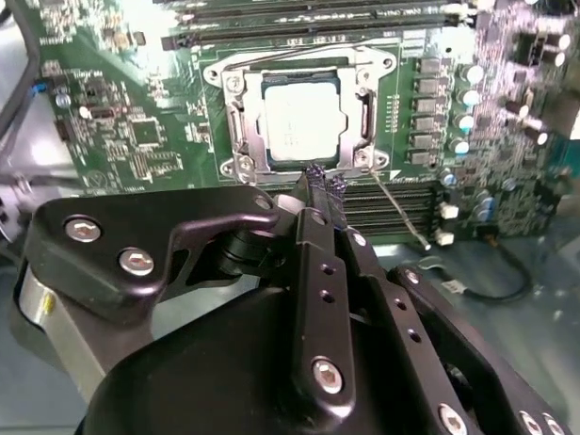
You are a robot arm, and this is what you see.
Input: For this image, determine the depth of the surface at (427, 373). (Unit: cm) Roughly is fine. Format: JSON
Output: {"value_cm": 7}
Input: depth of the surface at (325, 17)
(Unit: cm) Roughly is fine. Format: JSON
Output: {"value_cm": 19}
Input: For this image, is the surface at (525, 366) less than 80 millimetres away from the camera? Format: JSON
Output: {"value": false}
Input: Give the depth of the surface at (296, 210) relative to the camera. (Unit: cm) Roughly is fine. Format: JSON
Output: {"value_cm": 13}
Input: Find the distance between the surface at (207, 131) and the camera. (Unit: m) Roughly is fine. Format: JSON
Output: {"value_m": 0.22}
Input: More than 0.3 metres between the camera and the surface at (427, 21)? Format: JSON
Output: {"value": false}
